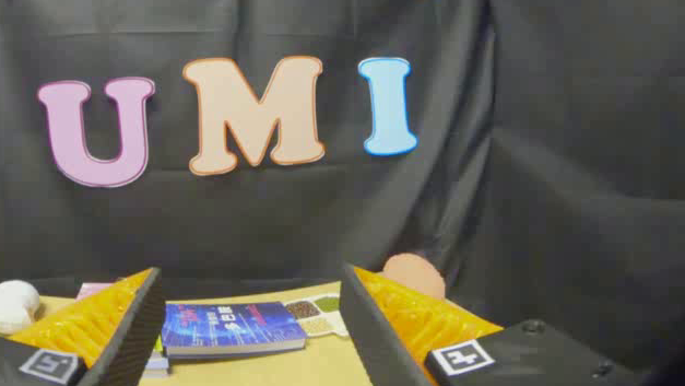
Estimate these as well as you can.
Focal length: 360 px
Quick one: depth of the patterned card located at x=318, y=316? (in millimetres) The distance from the camera to the patterned card located at x=318, y=316 is 717 mm.
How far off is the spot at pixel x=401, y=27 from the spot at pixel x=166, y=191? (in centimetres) Straight-line distance, the spot at pixel x=166, y=191 to the spot at pixel x=401, y=27: 84.0 cm.
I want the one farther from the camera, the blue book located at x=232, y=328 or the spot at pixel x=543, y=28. For the blue book located at x=232, y=328 versus the spot at pixel x=543, y=28, the deeper object is the spot at pixel x=543, y=28.
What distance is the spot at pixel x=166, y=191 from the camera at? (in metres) From the viewpoint of this photo, the spot at pixel x=166, y=191 is 0.823 m away.
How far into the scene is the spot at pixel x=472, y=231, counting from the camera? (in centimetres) From where the picture was taken, the spot at pixel x=472, y=231 is about 114.8 cm away.
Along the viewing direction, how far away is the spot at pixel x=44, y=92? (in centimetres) In this image, the depth of the spot at pixel x=44, y=92 is roughly 63.6 cm.
